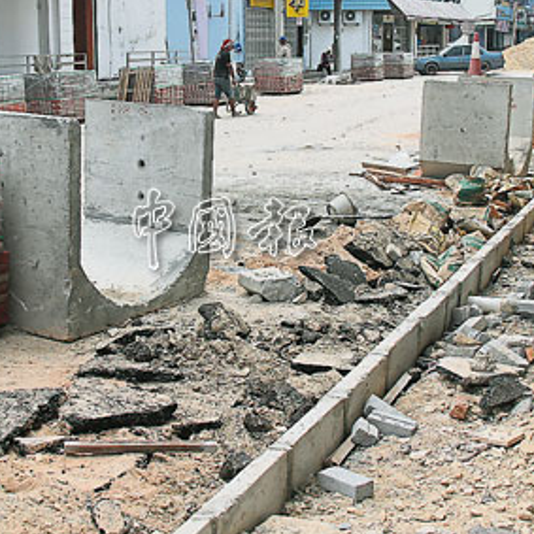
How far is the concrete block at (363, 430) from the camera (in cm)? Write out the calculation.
Edges: (349, 437), (380, 437)
Real size ~ 16.5 cm
Apparent size = 380 - 349 = 31 px
Focal length ~ 950 px
Depth = focal length * real size / apparent size = 950 * 16.5 / 31 = 505.6 cm
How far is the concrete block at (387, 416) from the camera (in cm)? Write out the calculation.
Edges: (366, 403), (413, 434)
Real size ~ 31.2 cm
Apparent size = sqrt((413 - 366)**2 + (434 - 403)**2) = 56 px
Depth = focal length * real size / apparent size = 950 * 31.2 / 56 = 529.3 cm
